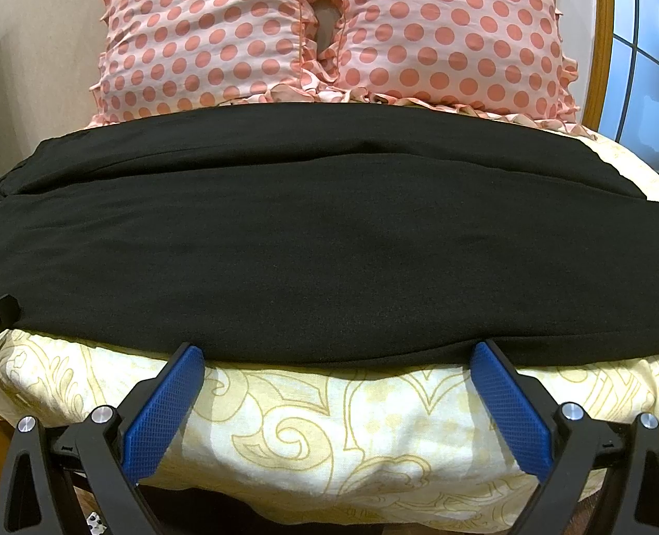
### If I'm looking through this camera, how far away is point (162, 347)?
It's 11.9 cm away.

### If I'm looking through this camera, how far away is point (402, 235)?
It's 16.4 cm away.

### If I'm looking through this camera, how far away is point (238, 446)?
It's 9.4 cm away.

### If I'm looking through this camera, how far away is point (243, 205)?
It's 19.2 cm away.

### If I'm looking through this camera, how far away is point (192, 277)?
It's 14.5 cm away.

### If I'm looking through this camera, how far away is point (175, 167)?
It's 25.0 cm away.

